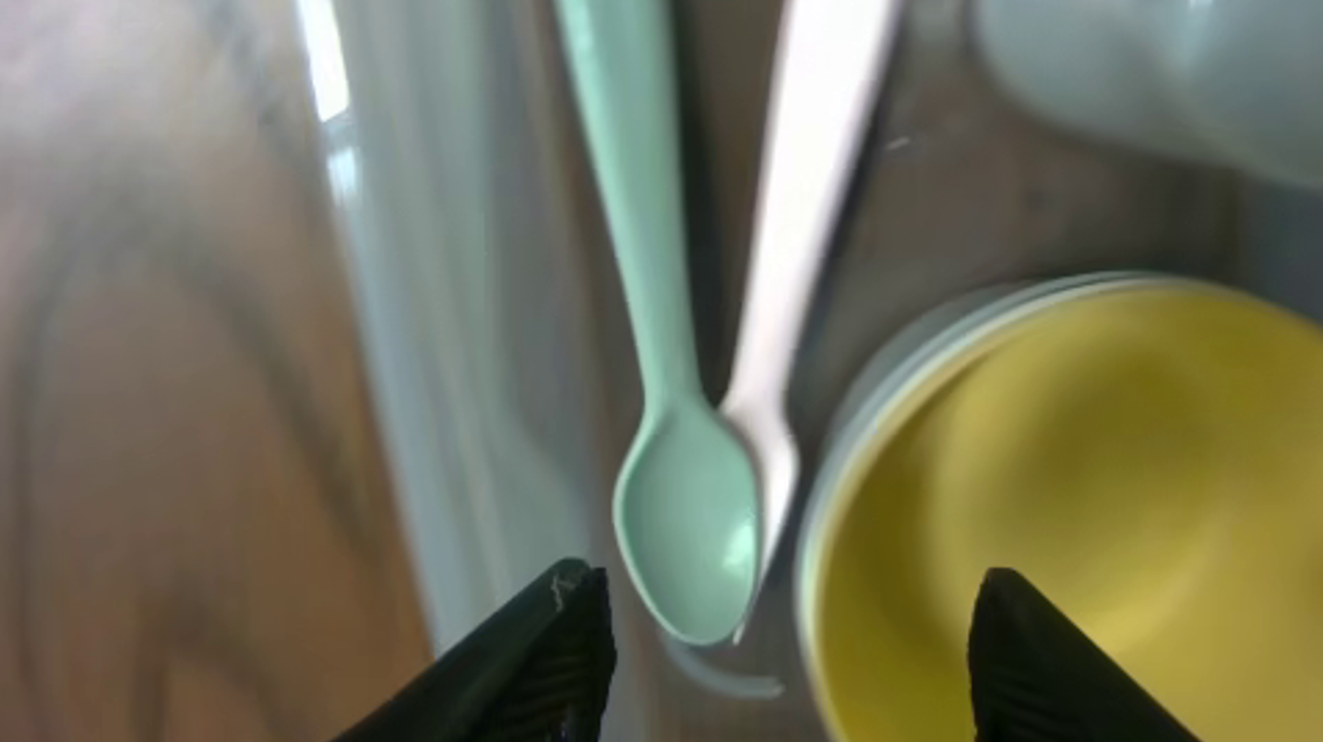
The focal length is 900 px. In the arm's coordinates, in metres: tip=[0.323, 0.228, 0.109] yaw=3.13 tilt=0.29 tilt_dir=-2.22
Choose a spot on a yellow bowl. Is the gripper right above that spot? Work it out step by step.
Yellow bowl: pixel (1150, 535)
Where the gripper would land: (694, 368)
Gap right in the image ≈ 0.106 m
Gap up in the image ≈ -0.042 m
Image right, in the arm's axes = (cos(yaw), sin(yaw)) = (cos(3.13), sin(3.13)) = (-1.000, 0.012)
Image up, in the arm's axes = (-sin(yaw), cos(yaw)) = (-0.012, -1.000)
Move = gap right × image right + gap up × image up = 0.106 × (-1.000, 0.012) + (-0.042) × (-0.012, -1.000) = (-0.105, 0.043) m
New position = tip + move = (0.323, 0.228) + (-0.105, 0.043) = (0.218, 0.271) m
Distance to move = √((-0.105)² + 0.043²) = 0.113 m
Lined up (within 0.02 m)? 0.113 ≥ 0.02, so no
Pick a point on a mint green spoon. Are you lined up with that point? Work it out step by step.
Mint green spoon: pixel (646, 258)
Where the gripper would land: (694, 368)
Gap right in the image ≈ -0.010 m
Gap up in the image ≈ 0.025 m
Image right, in the arm's axes = (cos(yaw), sin(yaw)) = (cos(3.13), sin(3.13)) = (-1.000, 0.012)
Image up, in the arm's axes = (-sin(yaw), cos(yaw)) = (-0.012, -1.000)
Move = gap right × image right + gap up × image up = -0.010 × (-1.000, 0.012) + 0.025 × (-0.012, -1.000) = (0.010, -0.025) m
New position = tip + move = (0.323, 0.228) + (0.010, -0.025) = (0.333, 0.203) m
Distance to move = √(0.010² + (-0.025)²) = 0.027 m
Lined up (within 0.02 m)? 0.027 ≥ 0.02, so no
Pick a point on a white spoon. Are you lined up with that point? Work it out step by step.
White spoon: pixel (809, 148)
Where the gripper would land: (694, 368)
Gap right in the image ≈ 0.024 m
Gap up in the image ≈ 0.049 m
Image right, in the arm's axes = (cos(yaw), sin(yaw)) = (cos(3.13), sin(3.13)) = (-1.000, 0.012)
Image up, in the arm's axes = (-sin(yaw), cos(yaw)) = (-0.012, -1.000)
Move = gap right × image right + gap up × image up = 0.024 × (-1.000, 0.012) + 0.049 × (-0.012, -1.000) = (-0.025, -0.049) m
New position = tip + move = (0.323, 0.228) + (-0.025, -0.049) = (0.298, 0.179) m
Distance to move = √((-0.025)² + (-0.049)²) = 0.055 m
Lined up (within 0.02 m)? 0.055 ≥ 0.02, so no
